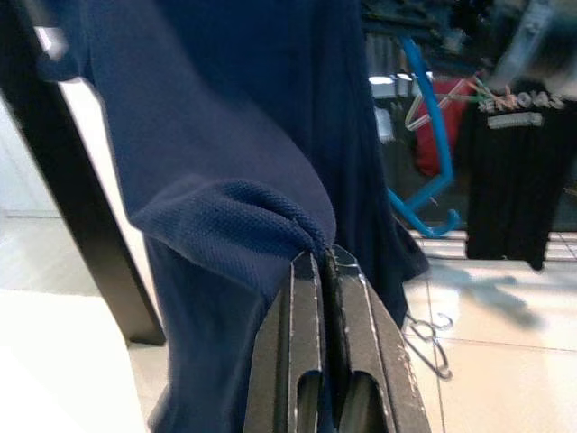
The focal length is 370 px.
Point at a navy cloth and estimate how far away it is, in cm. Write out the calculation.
Position in the image: (237, 103)
Opposite edges: (129, 219), (380, 152)
Span in the image = sqrt((380 - 129)**2 + (219 - 152)**2) = 260 px
True span ~ 10.1 cm
Distance = focal length * true span / span in the image = 370 * 10.1 / 260 = 14.4 cm
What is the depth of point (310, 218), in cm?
10.6
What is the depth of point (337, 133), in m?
0.156
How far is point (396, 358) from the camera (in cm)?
6.5
